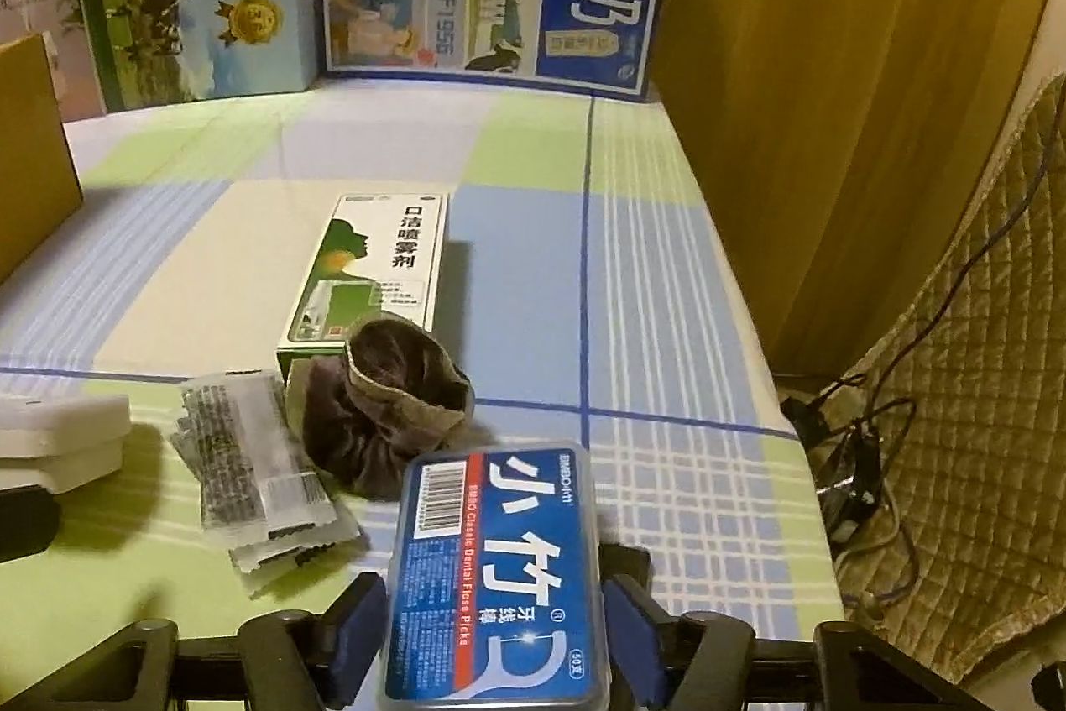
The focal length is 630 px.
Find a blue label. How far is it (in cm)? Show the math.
Position in the image: (493, 616)
Edges: (396, 573), (587, 575)
Size in pixels = sqrt((587 - 396)^2 + (575 - 573)^2) = 191 px
Actual size: about 4.2 cm
Depth = focal length * actual size / size in pixels = 630 * 4.2 / 191 = 13.9 cm
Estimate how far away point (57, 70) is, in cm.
40.2
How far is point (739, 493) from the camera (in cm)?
22.2
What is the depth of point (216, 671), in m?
0.085
